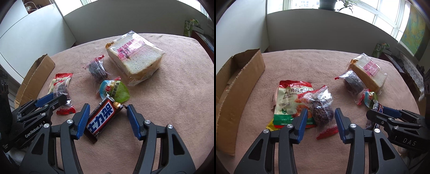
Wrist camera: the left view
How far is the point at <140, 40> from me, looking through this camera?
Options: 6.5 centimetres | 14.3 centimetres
14.3 centimetres
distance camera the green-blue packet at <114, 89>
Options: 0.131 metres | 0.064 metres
0.131 metres
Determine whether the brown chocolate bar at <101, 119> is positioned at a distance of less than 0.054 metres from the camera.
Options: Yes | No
No
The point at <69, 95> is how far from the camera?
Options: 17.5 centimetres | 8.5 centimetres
17.5 centimetres
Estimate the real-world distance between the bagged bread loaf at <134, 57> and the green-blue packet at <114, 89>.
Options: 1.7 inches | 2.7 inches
2.7 inches
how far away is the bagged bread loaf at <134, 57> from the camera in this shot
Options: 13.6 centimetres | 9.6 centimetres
13.6 centimetres
